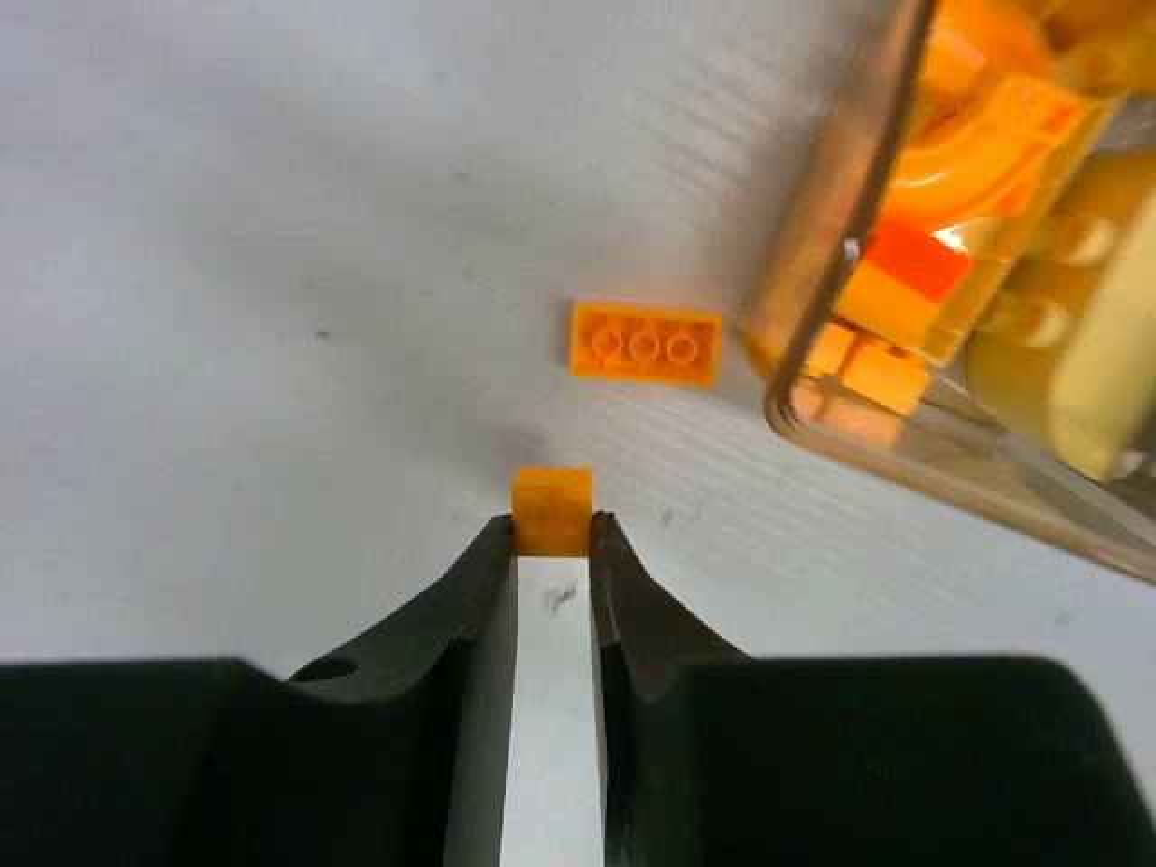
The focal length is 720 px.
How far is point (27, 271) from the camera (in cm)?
16.2
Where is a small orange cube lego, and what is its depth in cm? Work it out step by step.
Pixel: (551, 495)
Edges: (550, 554), (552, 468)
Span in pixels = √((552 − 550)² + (554 − 468)²) = 86 px
True span ≈ 1.8 cm
Depth = focal length × true span / span in pixels = 720 × 1.8 / 86 = 15.1 cm
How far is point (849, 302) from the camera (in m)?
0.131
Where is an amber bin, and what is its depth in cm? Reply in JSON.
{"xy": [1113, 519], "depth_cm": 12.4}
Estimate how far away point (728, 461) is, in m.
0.169
